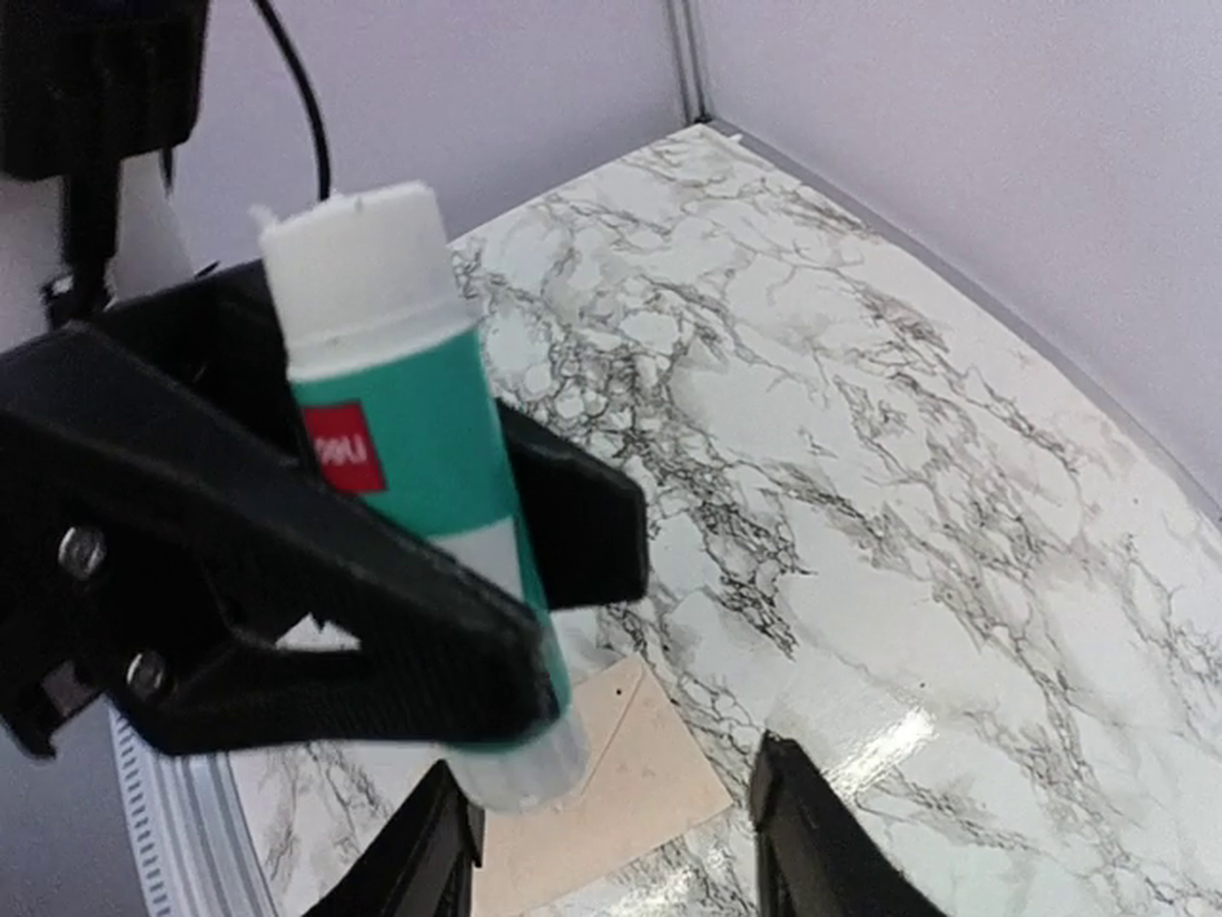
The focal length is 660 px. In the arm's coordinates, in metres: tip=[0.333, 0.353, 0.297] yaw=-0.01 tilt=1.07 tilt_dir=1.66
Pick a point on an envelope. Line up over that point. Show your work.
Envelope: at (652, 788)
Spot straight below the gripper: (602, 788)
Gap right in the picture: about -0.022 m, ignoring height (the point only appears right of the landing spot because of the viewpoint)
Gap up in the picture: about 0.030 m
Picture right, in the arm's axes = (cos(yaw), sin(yaw)) = (cos(-0.01), sin(-0.01)) = (1.000, -0.010)
Picture up, in the arm's axes = (-sin(yaw), cos(yaw)) = (0.010, 1.000)
Move = gap right * picture right + gap up * picture up = -0.022 * (1.000, -0.010) + 0.030 * (0.010, 1.000) = (-0.022, 0.030) m
Target = tip + move = (0.333, 0.353) + (-0.022, 0.030) = (0.311, 0.383) m
Distance to move = sqrt((-0.022)^2 + 0.030^2) = 0.037 m
Already lined up (within 0.02 m)? 0.037 >= 0.02, so no
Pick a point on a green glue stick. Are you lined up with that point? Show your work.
Green glue stick: at (388, 381)
Spot straight below the gripper: (602, 788)
Gap right in the picture: about -0.006 m
Gap up in the picture: about 0.026 m
Picture right, in the arm's axes = (cos(yaw), sin(yaw)) = (cos(-0.01), sin(-0.01)) = (1.000, -0.010)
Picture up, in the arm's axes = (-sin(yaw), cos(yaw)) = (0.010, 1.000)
Move = gap right * picture right + gap up * picture up = -0.006 * (1.000, -0.010) + 0.026 * (0.010, 1.000) = (-0.006, 0.026) m
Target = tip + move = (0.333, 0.353) + (-0.006, 0.026) = (0.327, 0.379) m
Distance to move = sqrt((-0.006)^2 + 0.026^2) = 0.027 m
Lined up (within 0.02 m)? 0.027 >= 0.02, so no
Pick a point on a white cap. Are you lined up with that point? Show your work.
White cap: at (358, 266)
Spot straight below the gripper: (602, 788)
Gap right in the picture: about -0.007 m
Gap up in the picture: about 0.033 m
Picture right, in the arm's axes = (cos(yaw), sin(yaw)) = (cos(-0.01), sin(-0.01)) = (1.000, -0.010)
Picture up, in the arm's axes = (-sin(yaw), cos(yaw)) = (0.010, 1.000)
Move = gap right * picture right + gap up * picture up = -0.007 * (1.000, -0.010) + 0.033 * (0.010, 1.000) = (-0.007, 0.033) m
Target = tip + move = (0.333, 0.353) + (-0.007, 0.033) = (0.326, 0.386) m
Distance to move = sqrt((-0.007)^2 + 0.033^2) = 0.034 m
Lined up (within 0.02 m)? 0.034 >= 0.02, so no
